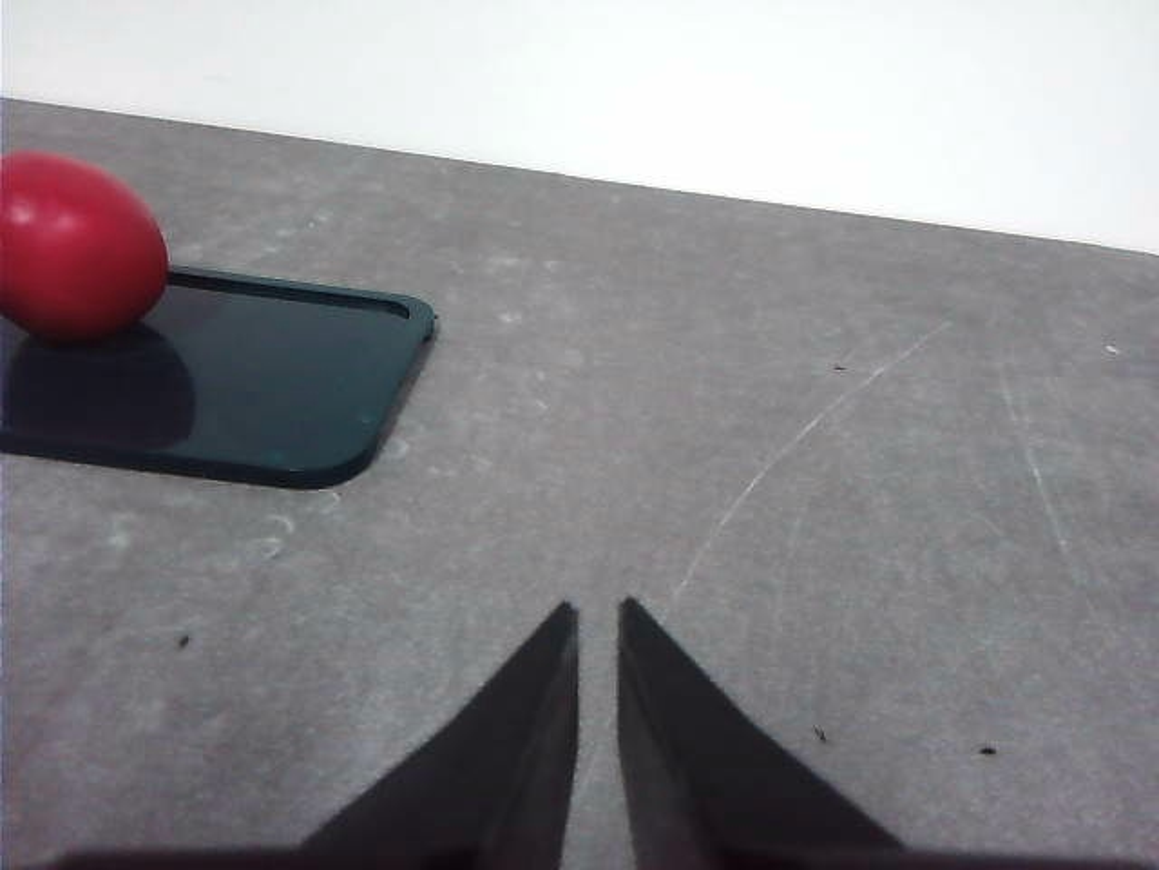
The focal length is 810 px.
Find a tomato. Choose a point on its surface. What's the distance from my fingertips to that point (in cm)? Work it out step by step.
Where the fingertips would meet: at (600, 628), depth ≈ 12.3 cm
Tomato: at (78, 247), depth ≈ 33.8 cm
Ahead = object depth - fingertip depth = 33.8 - 12.3 = 21.5 cm
Right of the fingertips ≈ -21.3 cm
Down from the fingertips ≈ -10.6 cm
Total distance = sqrt(ahead^2 + right^2 + down^2) = sqrt(21.5^2 + (-21.3)^2 + (-10.6)^2) = 32.1 cm
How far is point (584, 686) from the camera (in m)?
0.254
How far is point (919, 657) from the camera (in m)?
0.283
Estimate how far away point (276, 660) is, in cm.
24.8
